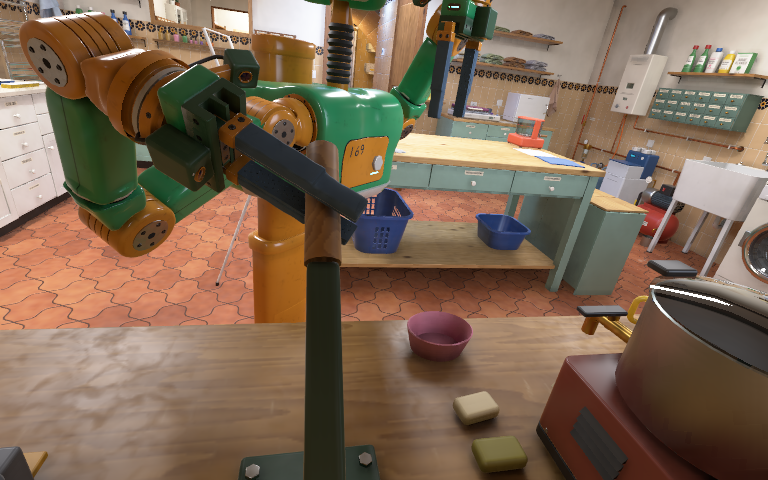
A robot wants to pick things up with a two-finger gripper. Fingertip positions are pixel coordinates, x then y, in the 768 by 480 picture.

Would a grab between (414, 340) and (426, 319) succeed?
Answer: No

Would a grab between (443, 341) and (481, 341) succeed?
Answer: Yes

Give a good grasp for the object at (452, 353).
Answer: [[405, 330], [452, 364]]

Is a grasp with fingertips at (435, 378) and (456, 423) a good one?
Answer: No

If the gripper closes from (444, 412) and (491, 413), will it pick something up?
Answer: No

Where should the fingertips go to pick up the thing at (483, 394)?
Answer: [[462, 389], [490, 436]]

